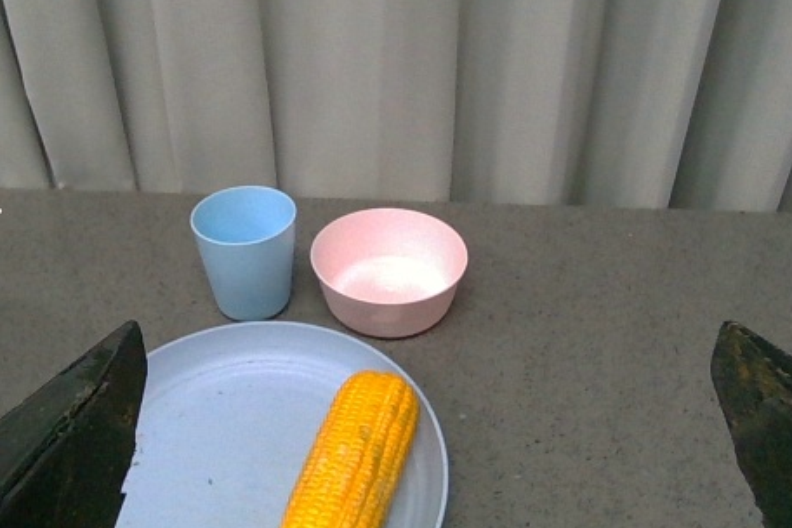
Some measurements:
The axial distance from the jaws to the blue cup is 0.319 metres.
To land the fingertips on the pale blue plate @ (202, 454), translate the gripper 0.105 metres to the left, 0.286 metres down and 0.207 metres forward.
To center the corn on the tool axis, the gripper moves 0.016 metres to the left and 0.238 metres down.
Along the tool axis, the corn sits beyond the tool tip by 0.154 metres.
The lateral correction needed for the blue cup is to the left.
